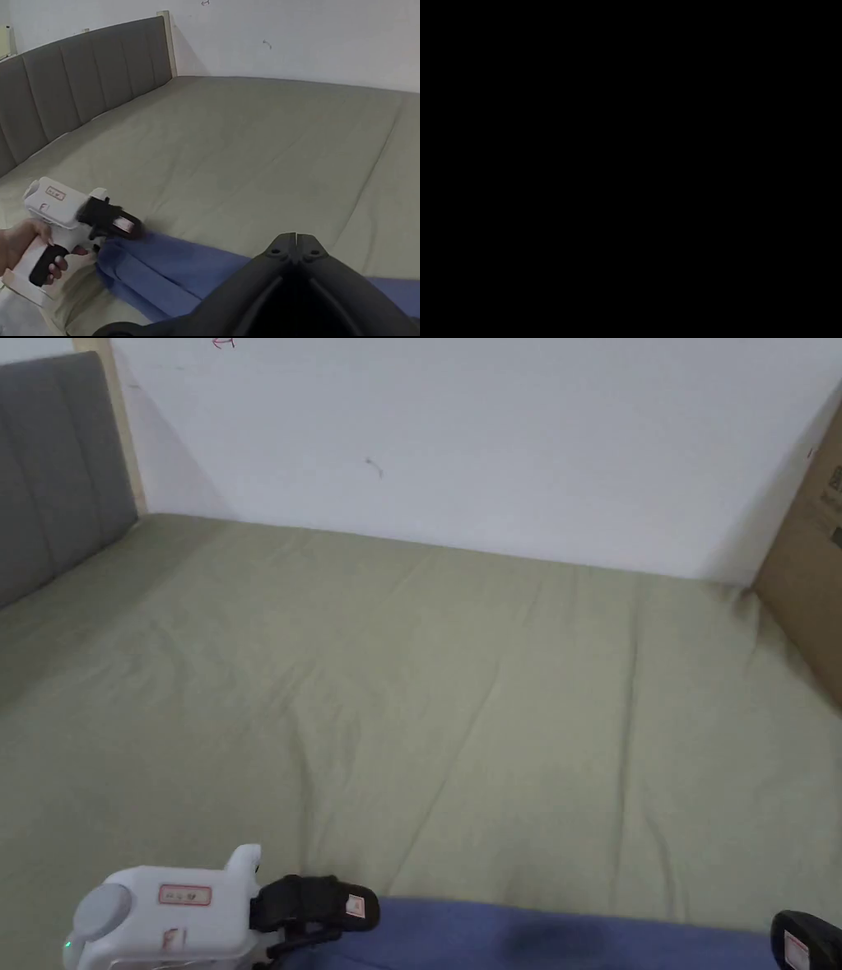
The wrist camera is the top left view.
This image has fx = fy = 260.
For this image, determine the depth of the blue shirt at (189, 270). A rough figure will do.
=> Somewhere near 0.37 metres.
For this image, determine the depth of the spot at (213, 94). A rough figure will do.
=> Somewhere near 1.06 metres.
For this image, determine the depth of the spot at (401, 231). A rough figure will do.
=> Somewhere near 0.33 metres.
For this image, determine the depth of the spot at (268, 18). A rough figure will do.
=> Somewhere near 0.99 metres.
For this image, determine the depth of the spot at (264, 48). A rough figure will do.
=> Somewhere near 1.09 metres.
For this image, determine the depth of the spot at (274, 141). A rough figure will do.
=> Somewhere near 0.65 metres.
